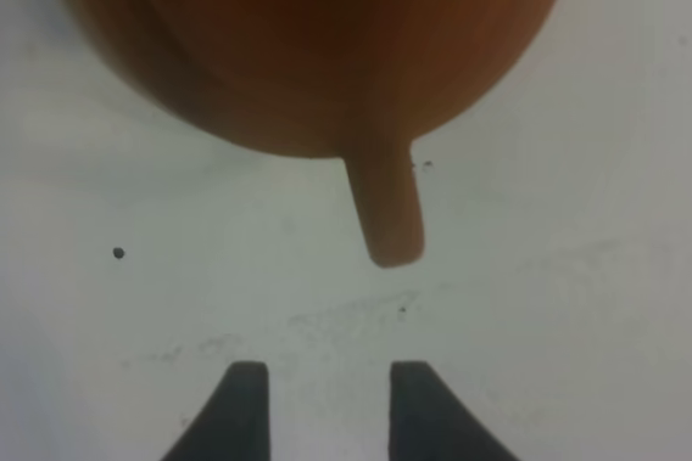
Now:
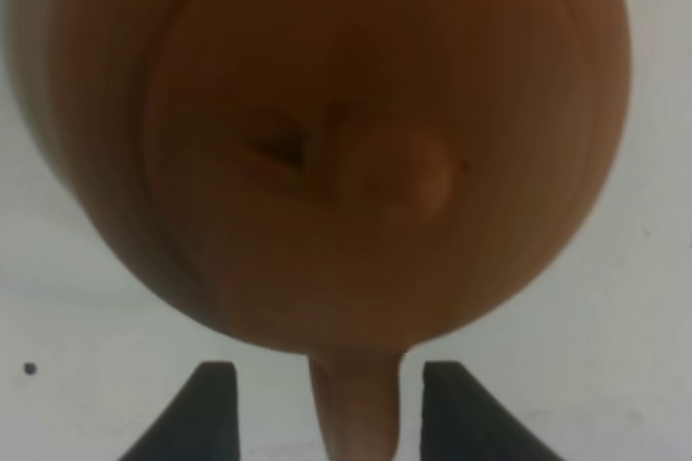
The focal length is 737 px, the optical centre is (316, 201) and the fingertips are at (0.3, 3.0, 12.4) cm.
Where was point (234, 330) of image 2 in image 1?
[257, 139]
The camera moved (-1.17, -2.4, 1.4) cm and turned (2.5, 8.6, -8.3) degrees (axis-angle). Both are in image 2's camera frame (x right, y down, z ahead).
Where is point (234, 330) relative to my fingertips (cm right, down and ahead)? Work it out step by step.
In image 1: (257, 139)
Lens distortion: small
Corrected for the turn = (257, 139) rotated by (-2.5, -8.6, 8.3) degrees = (152, 154)
Disparity in y = 154 - 330 = -176 px
Pixels from centre = 154 - 201 = -47 px
Depth = (focal length * move down - pixels from centre * move ahead) / disparity = (737 * (-2.4) - (-47) * 1.4) / (-176) = (-1768.8 - (-65.8)) / (-176) = -1703 / (-176) = 9.7 cm
Right of the camera = (x - centre x) * depth / focal length = (234 - 316) * 9.7 / 737 = -1.1 cm
Down from the camera = (y - centre y) * depth / focal length = (330 - 201) * 9.7 / 737 = 1.7 cm
From the fingertips = (right, down, depth) - fingertips = (-1.1, 1.7, 9.7) - (0.3, 3.0, 12.4) = (-1.4, -1.3, -2.7) cm
Between the fingers? no
